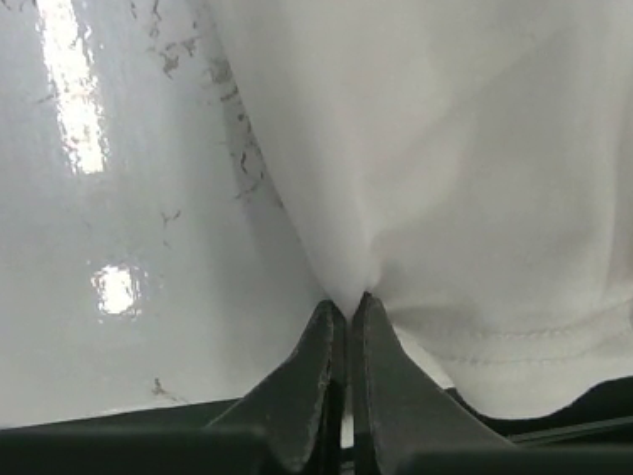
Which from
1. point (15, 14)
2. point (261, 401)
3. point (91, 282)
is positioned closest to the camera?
point (261, 401)

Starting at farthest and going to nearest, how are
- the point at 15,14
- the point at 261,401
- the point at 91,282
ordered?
the point at 91,282 → the point at 15,14 → the point at 261,401

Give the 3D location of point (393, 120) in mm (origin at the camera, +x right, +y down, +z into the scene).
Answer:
(16, -24, 136)

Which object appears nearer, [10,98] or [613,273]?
[10,98]

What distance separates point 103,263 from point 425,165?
7.1 cm

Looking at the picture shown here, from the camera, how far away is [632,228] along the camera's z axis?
146mm

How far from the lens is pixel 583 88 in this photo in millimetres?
134

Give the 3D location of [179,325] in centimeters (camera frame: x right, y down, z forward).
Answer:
(-3.0, 2.0, 14.9)

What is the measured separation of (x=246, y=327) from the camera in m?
0.15

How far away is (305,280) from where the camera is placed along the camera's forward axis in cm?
14.8

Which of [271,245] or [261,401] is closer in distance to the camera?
[261,401]

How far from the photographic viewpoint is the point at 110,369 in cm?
15.1

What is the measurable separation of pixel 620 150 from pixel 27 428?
14.9 centimetres

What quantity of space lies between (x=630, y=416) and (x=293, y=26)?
0.14 meters

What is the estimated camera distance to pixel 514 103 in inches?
5.36

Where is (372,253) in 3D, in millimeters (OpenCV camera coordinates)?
(12, 3, 144)

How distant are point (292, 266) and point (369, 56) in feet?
0.16

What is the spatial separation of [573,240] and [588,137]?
0.02 metres

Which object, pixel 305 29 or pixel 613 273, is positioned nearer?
pixel 305 29

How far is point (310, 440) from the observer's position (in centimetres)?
7.5

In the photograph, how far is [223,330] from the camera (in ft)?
0.49

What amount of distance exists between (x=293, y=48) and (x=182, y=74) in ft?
0.07

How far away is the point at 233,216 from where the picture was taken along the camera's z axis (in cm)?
14.1
